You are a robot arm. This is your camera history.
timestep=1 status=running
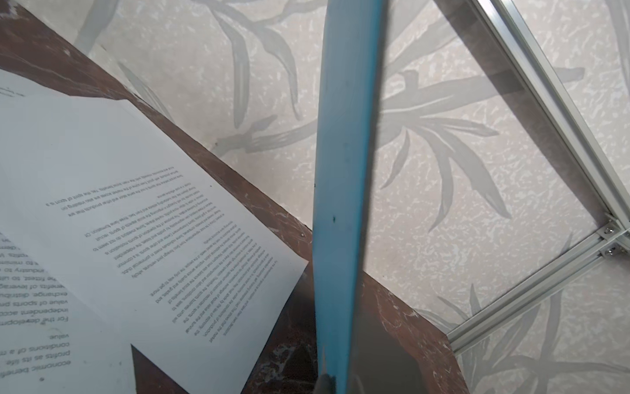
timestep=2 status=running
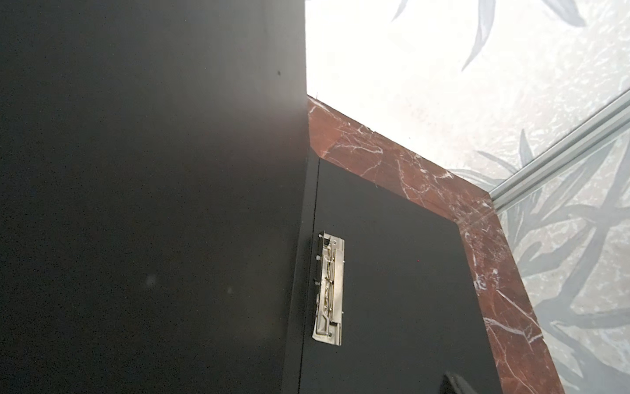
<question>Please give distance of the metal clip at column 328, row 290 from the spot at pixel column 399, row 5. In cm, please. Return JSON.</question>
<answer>{"value_cm": 34.0}</answer>
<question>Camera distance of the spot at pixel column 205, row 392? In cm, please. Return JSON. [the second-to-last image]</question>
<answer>{"value_cm": 21.0}</answer>
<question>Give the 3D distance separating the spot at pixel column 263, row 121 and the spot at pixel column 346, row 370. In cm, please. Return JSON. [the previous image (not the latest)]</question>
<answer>{"value_cm": 43.0}</answer>
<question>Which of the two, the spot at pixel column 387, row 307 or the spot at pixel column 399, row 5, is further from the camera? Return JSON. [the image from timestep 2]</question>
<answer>{"value": "spot at pixel column 399, row 5"}</answer>
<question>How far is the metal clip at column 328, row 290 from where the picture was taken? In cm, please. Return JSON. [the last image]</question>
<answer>{"value_cm": 25.2}</answer>
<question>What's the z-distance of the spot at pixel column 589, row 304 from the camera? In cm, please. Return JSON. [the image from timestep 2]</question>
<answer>{"value_cm": 39.3}</answer>
